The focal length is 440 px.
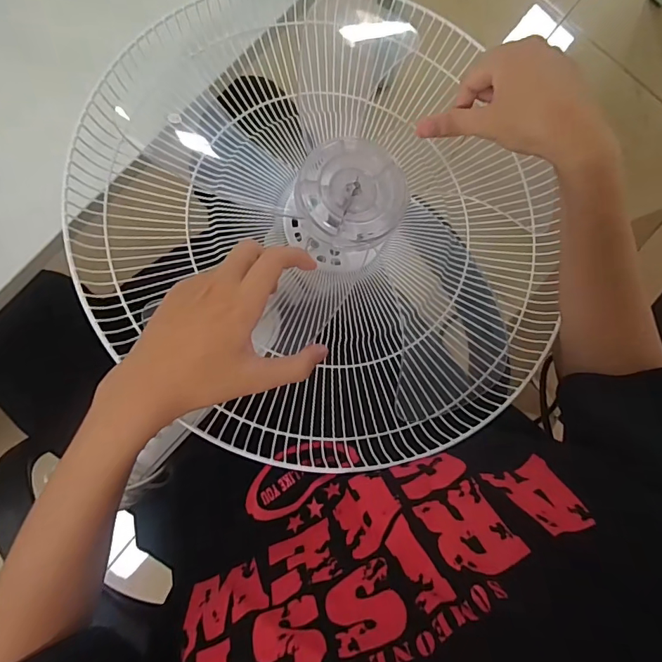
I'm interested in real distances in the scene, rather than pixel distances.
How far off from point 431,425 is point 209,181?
0.30 m

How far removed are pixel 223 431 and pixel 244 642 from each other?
0.14 m

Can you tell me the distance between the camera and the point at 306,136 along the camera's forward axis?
0.44m

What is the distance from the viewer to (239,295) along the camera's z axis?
0.30m

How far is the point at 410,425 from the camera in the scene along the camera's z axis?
1.305 ft

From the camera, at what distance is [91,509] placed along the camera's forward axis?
29.8 centimetres

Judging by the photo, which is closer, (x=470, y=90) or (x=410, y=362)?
(x=470, y=90)

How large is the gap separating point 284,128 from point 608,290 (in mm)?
328

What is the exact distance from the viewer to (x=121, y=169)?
1.295 feet

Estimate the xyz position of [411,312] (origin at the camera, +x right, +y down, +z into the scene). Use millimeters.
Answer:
(79, -19, 433)

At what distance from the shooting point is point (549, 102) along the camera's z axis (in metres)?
0.31

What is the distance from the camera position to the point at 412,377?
16.46 inches

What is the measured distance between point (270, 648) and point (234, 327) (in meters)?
0.18

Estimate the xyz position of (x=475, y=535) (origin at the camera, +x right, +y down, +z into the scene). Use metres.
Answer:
(0.080, 0.112, 0.250)

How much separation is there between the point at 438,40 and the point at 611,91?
1237 mm

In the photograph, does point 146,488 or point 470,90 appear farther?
point 146,488

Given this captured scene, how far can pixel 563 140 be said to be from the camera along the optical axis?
1.005ft

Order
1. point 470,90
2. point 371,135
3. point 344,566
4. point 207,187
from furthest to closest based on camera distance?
point 371,135, point 207,187, point 470,90, point 344,566

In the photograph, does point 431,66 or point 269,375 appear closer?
point 269,375

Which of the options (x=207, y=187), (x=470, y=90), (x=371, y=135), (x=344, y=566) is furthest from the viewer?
(x=371, y=135)

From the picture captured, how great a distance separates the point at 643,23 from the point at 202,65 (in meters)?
1.71

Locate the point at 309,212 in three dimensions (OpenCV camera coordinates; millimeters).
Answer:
(-17, -94, 348)

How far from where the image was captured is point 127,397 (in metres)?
0.29
